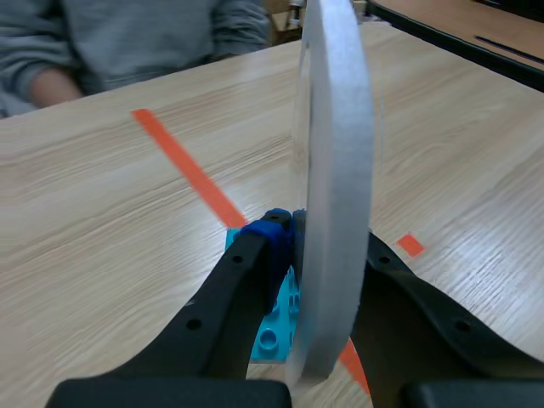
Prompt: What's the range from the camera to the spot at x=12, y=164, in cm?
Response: around 34cm

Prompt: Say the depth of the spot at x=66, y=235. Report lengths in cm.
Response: around 29cm

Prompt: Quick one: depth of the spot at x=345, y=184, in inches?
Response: around 2in

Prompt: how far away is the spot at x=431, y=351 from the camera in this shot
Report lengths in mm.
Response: around 69mm

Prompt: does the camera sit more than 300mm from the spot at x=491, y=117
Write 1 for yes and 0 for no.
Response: 1

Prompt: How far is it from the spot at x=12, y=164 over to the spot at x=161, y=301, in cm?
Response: around 23cm

